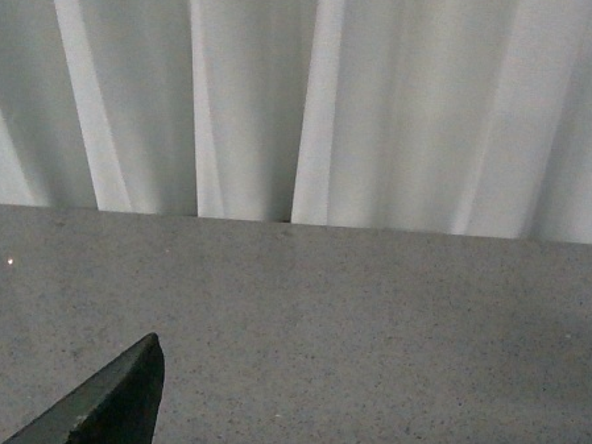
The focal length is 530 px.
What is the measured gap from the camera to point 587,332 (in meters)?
0.488

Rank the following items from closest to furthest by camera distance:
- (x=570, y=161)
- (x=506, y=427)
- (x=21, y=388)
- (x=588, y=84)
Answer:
1. (x=506, y=427)
2. (x=21, y=388)
3. (x=588, y=84)
4. (x=570, y=161)

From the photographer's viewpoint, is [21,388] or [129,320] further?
[129,320]

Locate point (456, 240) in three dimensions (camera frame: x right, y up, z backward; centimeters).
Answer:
(20.0, -2.3, -64.1)

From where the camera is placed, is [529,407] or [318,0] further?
[318,0]

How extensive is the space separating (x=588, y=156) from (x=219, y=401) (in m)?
0.478

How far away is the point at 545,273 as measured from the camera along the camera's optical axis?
0.576 meters

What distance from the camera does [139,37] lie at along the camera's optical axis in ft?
1.916

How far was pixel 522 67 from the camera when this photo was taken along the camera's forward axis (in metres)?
0.526

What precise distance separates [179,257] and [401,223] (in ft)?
0.914

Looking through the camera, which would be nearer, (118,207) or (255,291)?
(255,291)

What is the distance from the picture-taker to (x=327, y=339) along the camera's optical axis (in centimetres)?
48.5

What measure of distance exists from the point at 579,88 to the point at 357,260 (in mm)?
302

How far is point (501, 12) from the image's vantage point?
518 mm

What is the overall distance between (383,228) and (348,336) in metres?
0.218

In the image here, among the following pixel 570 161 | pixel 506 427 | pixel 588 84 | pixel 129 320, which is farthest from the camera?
pixel 570 161

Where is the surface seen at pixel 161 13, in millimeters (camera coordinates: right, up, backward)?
(-143, 223, -580)

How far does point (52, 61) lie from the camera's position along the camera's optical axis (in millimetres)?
617

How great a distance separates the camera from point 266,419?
406 mm

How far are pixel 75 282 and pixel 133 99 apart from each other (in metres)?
0.213

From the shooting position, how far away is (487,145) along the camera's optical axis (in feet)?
1.889

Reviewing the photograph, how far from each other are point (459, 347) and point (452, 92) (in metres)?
0.275

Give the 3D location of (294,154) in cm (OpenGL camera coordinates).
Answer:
(-0.1, 8.3, -65.7)
